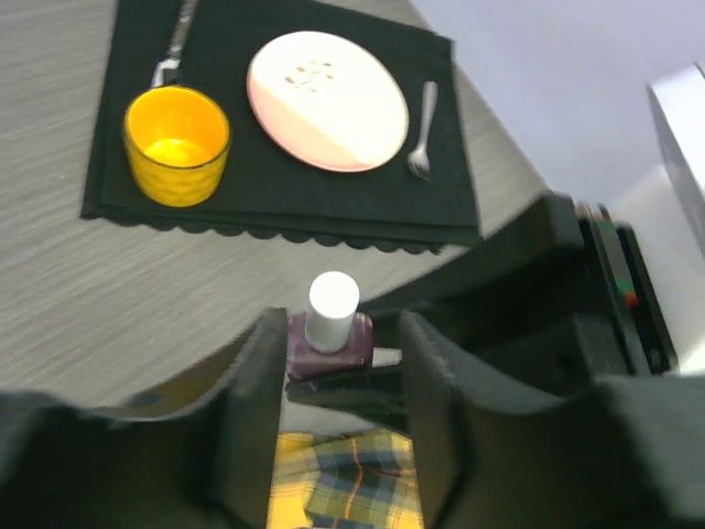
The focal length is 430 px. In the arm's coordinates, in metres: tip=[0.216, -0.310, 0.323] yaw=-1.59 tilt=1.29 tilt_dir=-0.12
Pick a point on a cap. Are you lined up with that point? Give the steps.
Cap: pixel (334, 294)
Going straight down, the gripper lands at: (343, 319)
Error right in the image ~ -0.008 m
Error up in the image ~ 0.004 m
Image right, in the arm's axes = (cos(yaw), sin(yaw)) = (cos(-1.59), sin(-1.59)) = (-0.019, -1.000)
Image up, in the arm's axes = (-sin(yaw), cos(yaw)) = (1.000, -0.019)
Move = error right * image right + error up * image up = -0.008 * (-0.019, -1.000) + 0.004 * (1.000, -0.019) = (0.004, 0.008) m
Goal = tip + move = (0.216, -0.310) + (0.004, 0.008) = (0.220, -0.302) m
Distance to move = sqrt(0.004**2 + 0.008**2) = 0.009 m
Lined up (within 0.02 m)? 0.009 < 0.02, so yes
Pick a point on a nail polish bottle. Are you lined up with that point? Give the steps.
Nail polish bottle: pixel (328, 335)
Going straight down, the gripper lands at: (343, 319)
Error right in the image ~ -0.005 m
Error up in the image ~ -0.005 m
Image right, in the arm's axes = (cos(yaw), sin(yaw)) = (cos(-1.59), sin(-1.59)) = (-0.019, -1.000)
Image up, in the arm's axes = (-sin(yaw), cos(yaw)) = (1.000, -0.019)
Move = error right * image right + error up * image up = -0.005 * (-0.019, -1.000) + (-0.005) * (1.000, -0.019) = (-0.005, 0.005) m
Goal = tip + move = (0.216, -0.310) + (-0.005, 0.005) = (0.211, -0.305) m
Distance to move = sqrt((-0.005)**2 + 0.005**2) = 0.007 m
Lined up (within 0.02 m)? 0.007 < 0.02, so yes
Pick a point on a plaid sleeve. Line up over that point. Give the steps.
Plaid sleeve: pixel (354, 482)
Going straight down, the gripper lands at: (343, 319)
Error right in the image ~ 0.108 m
Error up in the image ~ -0.069 m
Image right, in the arm's axes = (cos(yaw), sin(yaw)) = (cos(-1.59), sin(-1.59)) = (-0.019, -1.000)
Image up, in the arm's axes = (-sin(yaw), cos(yaw)) = (1.000, -0.019)
Move = error right * image right + error up * image up = 0.108 * (-0.019, -1.000) + (-0.069) * (1.000, -0.019) = (-0.071, -0.107) m
Goal = tip + move = (0.216, -0.310) + (-0.071, -0.107) = (0.145, -0.417) m
Distance to move = sqrt((-0.071)**2 + (-0.107)**2) = 0.128 m
Lined up before moving (within 0.02 m)? 0.128 >= 0.02, so no
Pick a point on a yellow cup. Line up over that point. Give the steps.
Yellow cup: pixel (177, 129)
Going straight down, the gripper lands at: (343, 319)
Error right in the image ~ -0.087 m
Error up in the image ~ 0.257 m
Image right, in the arm's axes = (cos(yaw), sin(yaw)) = (cos(-1.59), sin(-1.59)) = (-0.019, -1.000)
Image up, in the arm's axes = (-sin(yaw), cos(yaw)) = (1.000, -0.019)
Move = error right * image right + error up * image up = -0.087 * (-0.019, -1.000) + 0.257 * (1.000, -0.019) = (0.259, 0.082) m
Goal = tip + move = (0.216, -0.310) + (0.259, 0.082) = (0.475, -0.228) m
Distance to move = sqrt(0.259**2 + 0.082**2) = 0.272 m
Lined up before moving (within 0.02 m)? 0.272 >= 0.02, so no
